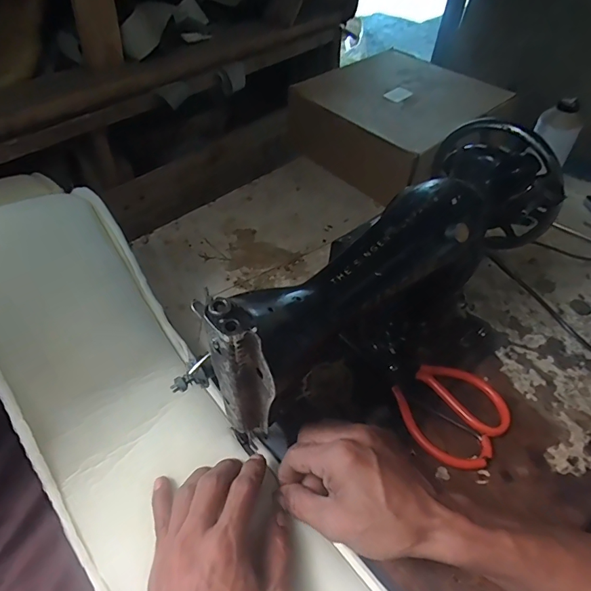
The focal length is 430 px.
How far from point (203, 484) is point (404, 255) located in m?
0.231

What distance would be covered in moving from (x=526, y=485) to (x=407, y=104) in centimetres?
53.5

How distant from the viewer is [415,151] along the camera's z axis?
1.821 feet

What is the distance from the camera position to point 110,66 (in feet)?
1.908

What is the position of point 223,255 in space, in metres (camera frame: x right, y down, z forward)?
(-0.096, -0.053, 0.570)

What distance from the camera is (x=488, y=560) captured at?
0.281 metres

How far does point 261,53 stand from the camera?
715 millimetres

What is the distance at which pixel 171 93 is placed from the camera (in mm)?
599

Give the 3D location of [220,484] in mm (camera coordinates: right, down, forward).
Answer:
(-57, 144, 325)

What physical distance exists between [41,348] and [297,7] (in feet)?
2.317

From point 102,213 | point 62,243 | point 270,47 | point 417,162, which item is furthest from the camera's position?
point 270,47

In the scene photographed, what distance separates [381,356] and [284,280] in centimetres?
16.1

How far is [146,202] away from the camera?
0.692 metres

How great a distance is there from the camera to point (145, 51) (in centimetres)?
59.7

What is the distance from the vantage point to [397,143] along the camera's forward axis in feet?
1.881

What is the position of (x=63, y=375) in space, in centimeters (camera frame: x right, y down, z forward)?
(-20.3, 7.0, 37.5)

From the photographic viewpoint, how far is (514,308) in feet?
1.691

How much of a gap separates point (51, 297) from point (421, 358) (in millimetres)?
364

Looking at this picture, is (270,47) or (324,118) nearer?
(324,118)

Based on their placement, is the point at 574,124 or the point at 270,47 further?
the point at 270,47

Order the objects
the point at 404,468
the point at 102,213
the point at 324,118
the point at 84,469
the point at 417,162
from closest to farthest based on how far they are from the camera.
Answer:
the point at 404,468
the point at 84,469
the point at 102,213
the point at 417,162
the point at 324,118

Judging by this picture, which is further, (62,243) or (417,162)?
(417,162)

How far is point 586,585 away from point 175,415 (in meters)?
0.334
